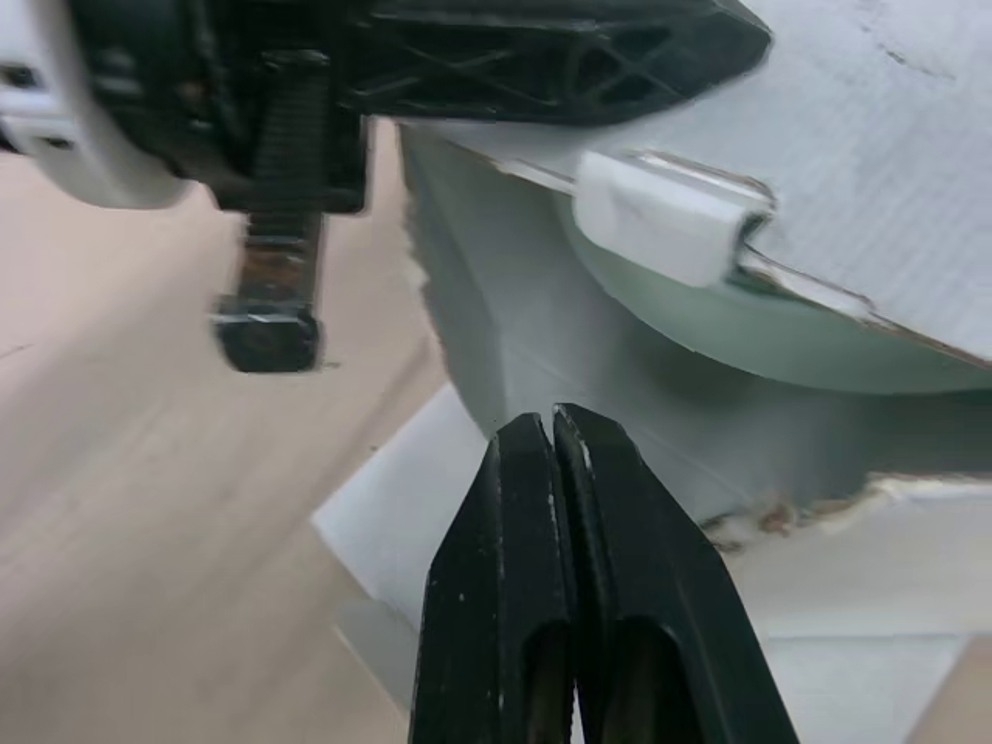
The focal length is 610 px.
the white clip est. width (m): 0.02
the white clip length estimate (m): 0.03
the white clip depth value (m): 0.10
